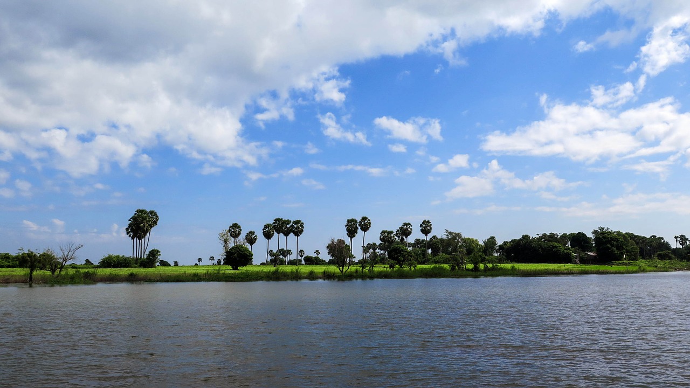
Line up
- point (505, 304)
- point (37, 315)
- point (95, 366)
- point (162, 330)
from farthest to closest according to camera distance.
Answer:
point (505, 304) → point (37, 315) → point (162, 330) → point (95, 366)

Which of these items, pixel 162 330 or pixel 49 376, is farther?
pixel 162 330

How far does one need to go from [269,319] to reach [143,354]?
1287 centimetres

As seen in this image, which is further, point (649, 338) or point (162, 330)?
point (162, 330)

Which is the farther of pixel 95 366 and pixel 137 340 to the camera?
pixel 137 340

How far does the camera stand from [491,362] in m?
18.9

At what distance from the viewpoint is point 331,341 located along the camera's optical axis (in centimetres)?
2389

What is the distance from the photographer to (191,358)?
20.0 m

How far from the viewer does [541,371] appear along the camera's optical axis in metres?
17.4

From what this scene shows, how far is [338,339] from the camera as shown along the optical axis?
2452 centimetres

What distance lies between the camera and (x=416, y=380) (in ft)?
52.9

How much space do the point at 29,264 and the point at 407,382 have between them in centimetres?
8577

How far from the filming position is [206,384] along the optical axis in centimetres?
1574

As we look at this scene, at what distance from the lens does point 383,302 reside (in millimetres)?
46188

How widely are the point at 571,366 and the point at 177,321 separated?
1042 inches

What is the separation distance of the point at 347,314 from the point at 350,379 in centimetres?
1908

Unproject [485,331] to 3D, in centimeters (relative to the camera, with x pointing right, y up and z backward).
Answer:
(887, -870, -2680)

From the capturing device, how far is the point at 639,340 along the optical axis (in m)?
23.6

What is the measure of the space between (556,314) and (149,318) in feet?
108

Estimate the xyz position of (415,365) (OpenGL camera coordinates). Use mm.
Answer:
(3049, -7440, -18391)

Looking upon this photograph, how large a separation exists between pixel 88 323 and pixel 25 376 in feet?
51.3

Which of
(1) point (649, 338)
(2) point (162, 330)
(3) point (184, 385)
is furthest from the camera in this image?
(2) point (162, 330)

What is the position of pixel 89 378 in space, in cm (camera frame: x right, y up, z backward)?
(-1001, -723, -1661)
